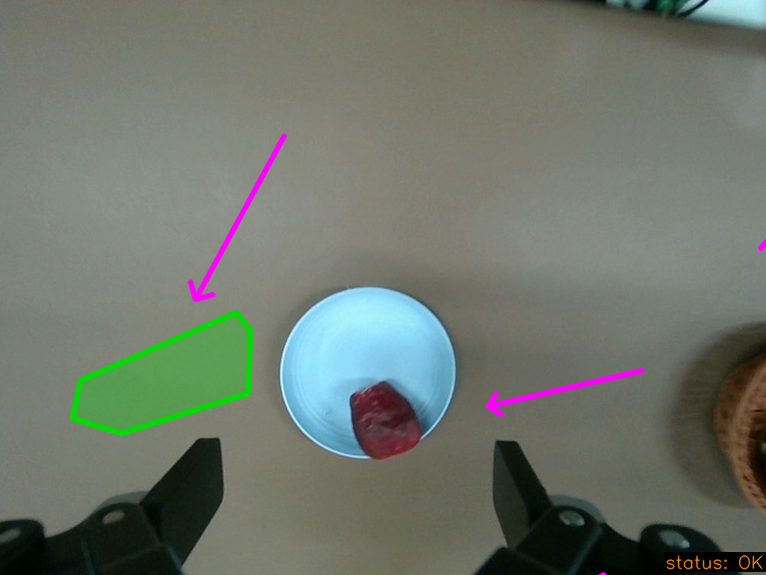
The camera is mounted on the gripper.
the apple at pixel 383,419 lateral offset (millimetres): 6 to the right
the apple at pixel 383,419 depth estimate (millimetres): 492
